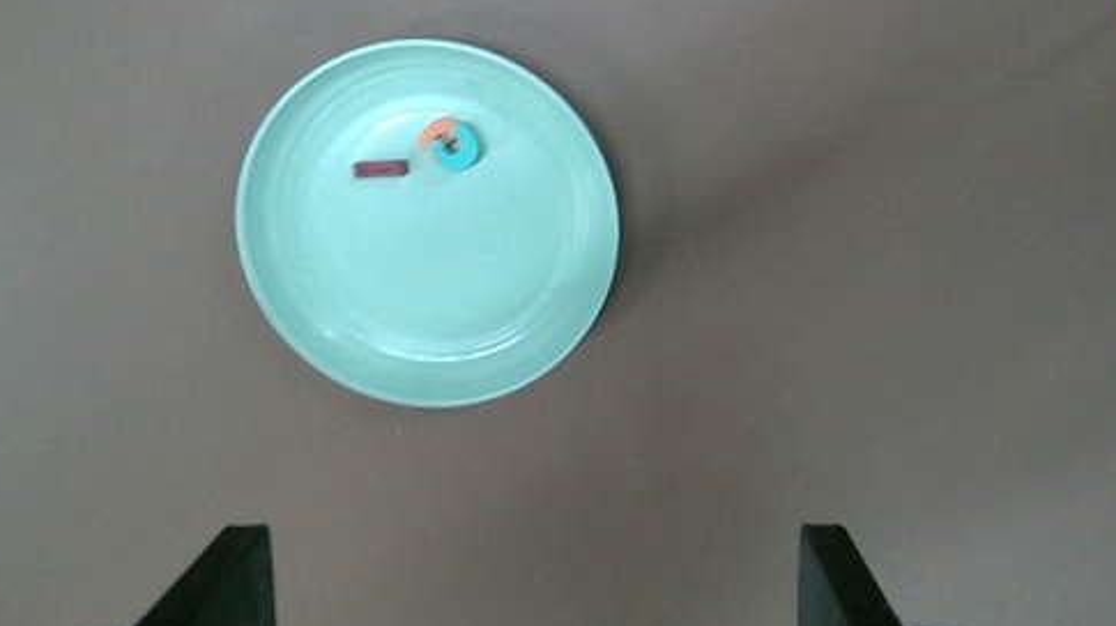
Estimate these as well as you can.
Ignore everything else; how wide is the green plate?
19.9 centimeters.
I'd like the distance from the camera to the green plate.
49.1 centimeters.
